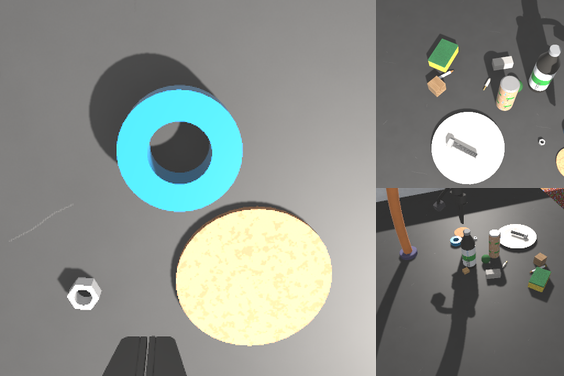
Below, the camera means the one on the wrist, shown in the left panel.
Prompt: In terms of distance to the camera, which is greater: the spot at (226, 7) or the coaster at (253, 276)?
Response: The coaster at (253, 276), I'd say.

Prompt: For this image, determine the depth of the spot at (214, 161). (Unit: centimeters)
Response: Roughly 21.5 centimeters from the viewpoint.

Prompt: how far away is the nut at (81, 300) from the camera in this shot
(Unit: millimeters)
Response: The depth is 258 millimeters.

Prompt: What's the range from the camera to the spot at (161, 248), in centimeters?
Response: Roughly 25.2 centimeters.

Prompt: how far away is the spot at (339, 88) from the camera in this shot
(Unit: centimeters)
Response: About 22.3 centimeters.

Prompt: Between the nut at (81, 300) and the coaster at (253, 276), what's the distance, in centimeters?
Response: Somewhere around 10.2 centimeters.

